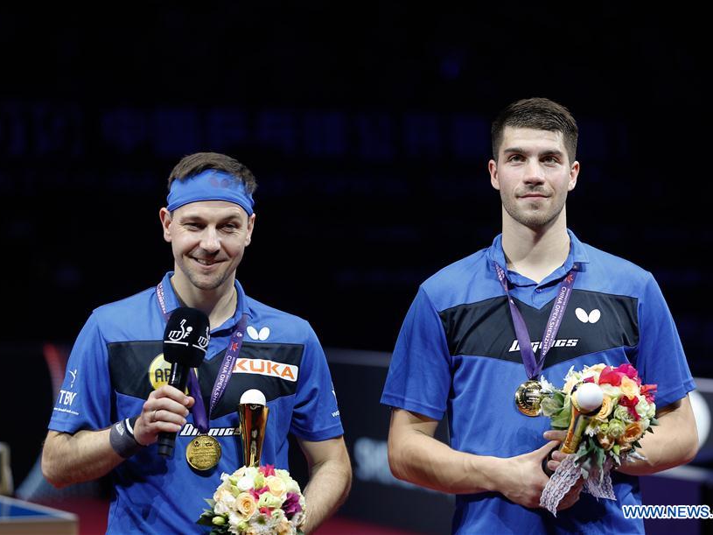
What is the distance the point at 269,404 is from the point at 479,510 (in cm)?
69

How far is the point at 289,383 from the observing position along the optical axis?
272 inches

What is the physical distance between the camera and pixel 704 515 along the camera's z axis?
11532 millimetres

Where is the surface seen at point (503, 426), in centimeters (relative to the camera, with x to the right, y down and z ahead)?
(42, 46, 660)

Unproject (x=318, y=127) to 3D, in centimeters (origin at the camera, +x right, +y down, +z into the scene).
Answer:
(-36, -134, 2203)

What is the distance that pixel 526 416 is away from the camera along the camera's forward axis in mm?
6584

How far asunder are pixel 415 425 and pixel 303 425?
37cm

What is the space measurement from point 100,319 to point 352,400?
33.3ft

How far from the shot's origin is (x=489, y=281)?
699cm

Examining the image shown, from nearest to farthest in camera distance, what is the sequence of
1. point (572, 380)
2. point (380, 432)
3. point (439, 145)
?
point (572, 380)
point (380, 432)
point (439, 145)

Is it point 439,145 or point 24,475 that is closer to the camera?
point 24,475

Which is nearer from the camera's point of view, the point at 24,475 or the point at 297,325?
the point at 297,325

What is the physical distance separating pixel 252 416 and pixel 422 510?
9839mm

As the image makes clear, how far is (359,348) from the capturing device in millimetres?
21984

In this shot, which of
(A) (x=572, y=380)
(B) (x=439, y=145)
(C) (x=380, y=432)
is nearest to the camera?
(A) (x=572, y=380)

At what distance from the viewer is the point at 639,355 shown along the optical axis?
6746 mm

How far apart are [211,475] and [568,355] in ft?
3.55

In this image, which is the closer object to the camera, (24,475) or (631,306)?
(631,306)

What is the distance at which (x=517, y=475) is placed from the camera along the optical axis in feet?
20.8

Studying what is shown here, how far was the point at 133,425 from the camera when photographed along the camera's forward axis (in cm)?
619

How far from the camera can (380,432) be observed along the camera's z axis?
16.3 m

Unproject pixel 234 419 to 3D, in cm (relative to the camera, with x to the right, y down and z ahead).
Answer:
(-35, 44, 663)

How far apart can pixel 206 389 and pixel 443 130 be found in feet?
52.8
